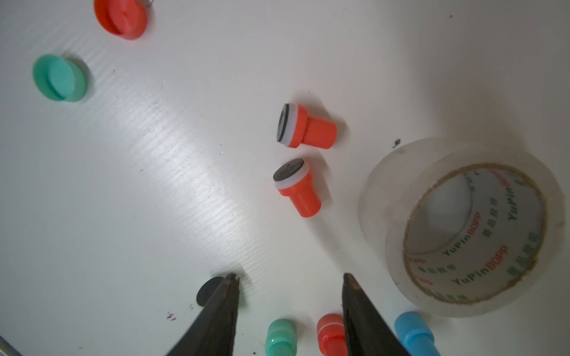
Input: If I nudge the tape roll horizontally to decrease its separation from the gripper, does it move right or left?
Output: left
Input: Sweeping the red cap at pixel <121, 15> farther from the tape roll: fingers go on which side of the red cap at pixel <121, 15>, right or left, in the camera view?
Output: right
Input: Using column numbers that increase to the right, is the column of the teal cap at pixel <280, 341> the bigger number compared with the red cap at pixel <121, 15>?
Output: yes
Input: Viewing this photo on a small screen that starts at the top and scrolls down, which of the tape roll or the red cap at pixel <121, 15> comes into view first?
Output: the red cap
